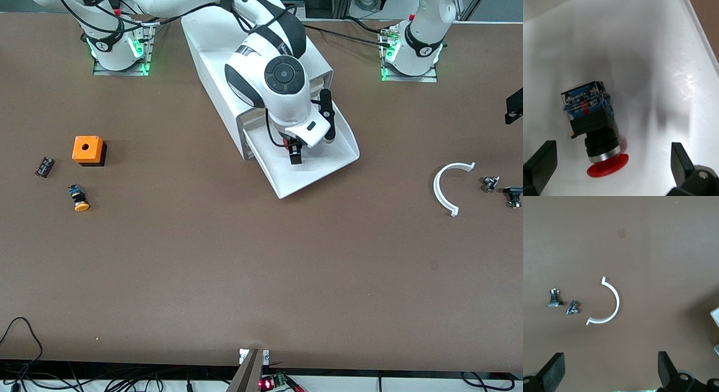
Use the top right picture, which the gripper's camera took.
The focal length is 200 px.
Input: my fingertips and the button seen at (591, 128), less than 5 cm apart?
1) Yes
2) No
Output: 1
